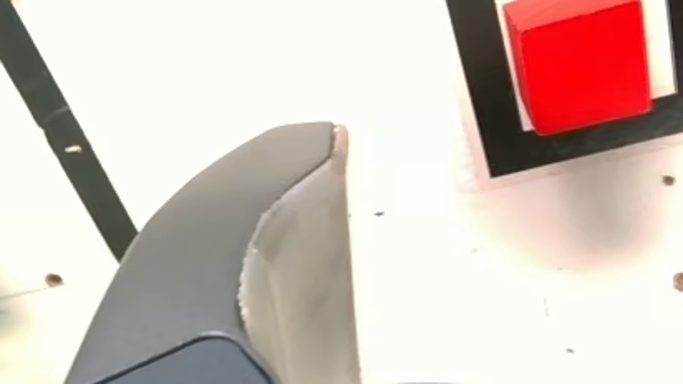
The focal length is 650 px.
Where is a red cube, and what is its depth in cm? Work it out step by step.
Location: (579, 40)
Opposite edges: (516, 69), (646, 41)
Apparent size = sqrt((646 - 516)^2 + (69 - 41)^2) = 133 px
True size: about 4.3 cm
Distance from the camera = focal length * true size / apparent size = 650 * 4.3 / 133 = 21.0 cm
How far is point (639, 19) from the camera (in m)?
0.212
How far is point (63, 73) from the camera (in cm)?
28.2
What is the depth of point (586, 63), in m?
0.219
